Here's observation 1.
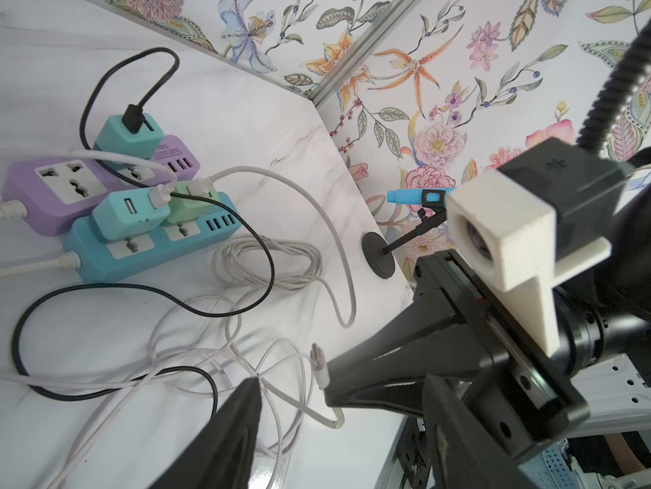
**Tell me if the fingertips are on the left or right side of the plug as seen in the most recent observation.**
right

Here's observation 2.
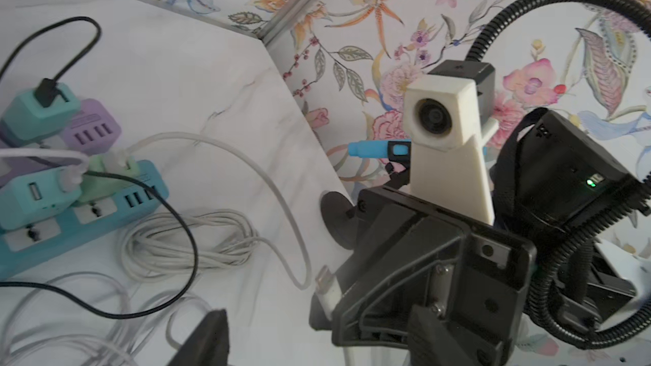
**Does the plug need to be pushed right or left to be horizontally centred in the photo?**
right

